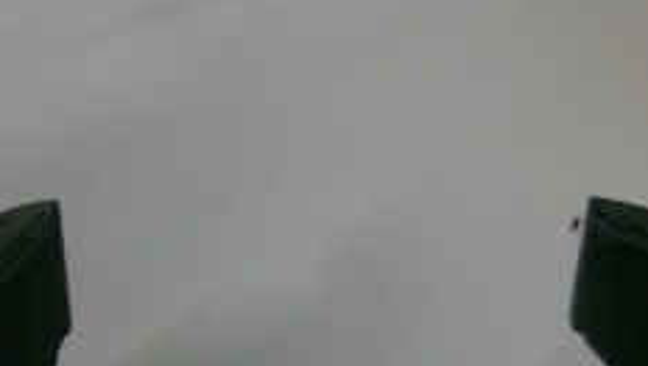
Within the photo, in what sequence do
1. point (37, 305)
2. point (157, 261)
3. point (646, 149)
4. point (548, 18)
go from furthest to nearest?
point (548, 18) → point (646, 149) → point (157, 261) → point (37, 305)

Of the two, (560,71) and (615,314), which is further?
(560,71)

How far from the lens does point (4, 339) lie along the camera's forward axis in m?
0.07

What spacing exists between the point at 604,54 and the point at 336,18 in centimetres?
9.5

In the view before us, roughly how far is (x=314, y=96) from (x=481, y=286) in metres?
0.07

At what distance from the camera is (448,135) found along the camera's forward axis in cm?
18.7

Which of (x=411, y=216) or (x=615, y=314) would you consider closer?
(x=615, y=314)

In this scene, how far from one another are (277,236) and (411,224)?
0.119 ft

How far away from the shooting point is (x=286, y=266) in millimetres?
149

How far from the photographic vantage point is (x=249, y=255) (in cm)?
14.9

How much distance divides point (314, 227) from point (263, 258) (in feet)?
0.05

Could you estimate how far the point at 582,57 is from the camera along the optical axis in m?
0.22

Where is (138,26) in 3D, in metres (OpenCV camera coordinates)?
(-0.061, -0.051, 0.193)

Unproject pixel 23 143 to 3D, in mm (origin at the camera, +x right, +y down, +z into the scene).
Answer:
(-82, -11, 157)

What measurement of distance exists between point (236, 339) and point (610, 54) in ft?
0.56

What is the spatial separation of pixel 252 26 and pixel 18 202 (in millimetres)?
97

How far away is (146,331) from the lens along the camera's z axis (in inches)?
5.21

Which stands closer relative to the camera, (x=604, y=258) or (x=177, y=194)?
(x=604, y=258)

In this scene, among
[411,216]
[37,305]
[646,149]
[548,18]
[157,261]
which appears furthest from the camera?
[548,18]

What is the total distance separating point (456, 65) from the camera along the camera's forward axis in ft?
0.68

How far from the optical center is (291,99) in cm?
18.5

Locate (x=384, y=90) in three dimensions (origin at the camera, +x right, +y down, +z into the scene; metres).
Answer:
(0.018, -0.029, 0.195)

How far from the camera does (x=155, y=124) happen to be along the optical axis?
16.9 centimetres
